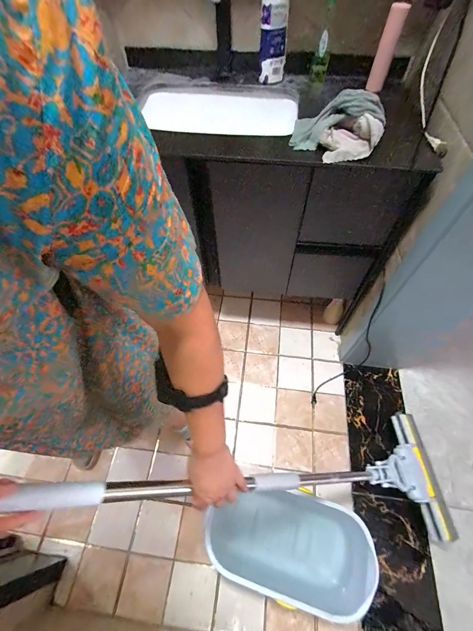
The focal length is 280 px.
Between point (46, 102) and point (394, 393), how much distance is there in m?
1.343

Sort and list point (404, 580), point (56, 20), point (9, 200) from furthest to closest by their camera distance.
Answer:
1. point (404, 580)
2. point (9, 200)
3. point (56, 20)

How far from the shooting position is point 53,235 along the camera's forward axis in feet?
0.523

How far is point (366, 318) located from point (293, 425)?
537 mm

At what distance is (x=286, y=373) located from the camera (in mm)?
1220

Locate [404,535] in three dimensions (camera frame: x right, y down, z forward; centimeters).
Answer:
(54.9, 72.2, 91.6)

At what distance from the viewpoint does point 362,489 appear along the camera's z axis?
983 millimetres

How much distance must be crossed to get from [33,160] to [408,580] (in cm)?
129.7

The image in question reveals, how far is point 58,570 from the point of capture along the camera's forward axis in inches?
34.52

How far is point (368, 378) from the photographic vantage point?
119.6cm

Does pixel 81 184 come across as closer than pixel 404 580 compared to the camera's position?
Yes

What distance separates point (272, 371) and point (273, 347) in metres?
0.118

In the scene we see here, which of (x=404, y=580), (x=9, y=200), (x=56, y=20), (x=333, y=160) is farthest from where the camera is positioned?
(x=404, y=580)

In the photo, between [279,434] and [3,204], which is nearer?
[3,204]

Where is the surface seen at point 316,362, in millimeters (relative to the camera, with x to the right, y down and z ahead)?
(354, 207, 1235)

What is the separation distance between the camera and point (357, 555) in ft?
2.783

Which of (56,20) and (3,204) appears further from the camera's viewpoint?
(3,204)

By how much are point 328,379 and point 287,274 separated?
0.482m

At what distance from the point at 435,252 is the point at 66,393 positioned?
101.2 centimetres

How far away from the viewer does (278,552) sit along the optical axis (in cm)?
88.7

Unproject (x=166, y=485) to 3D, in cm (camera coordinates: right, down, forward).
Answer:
(-10.8, 26.2, 43.3)

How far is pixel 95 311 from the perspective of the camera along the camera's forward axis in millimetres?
424

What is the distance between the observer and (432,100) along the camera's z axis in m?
0.643
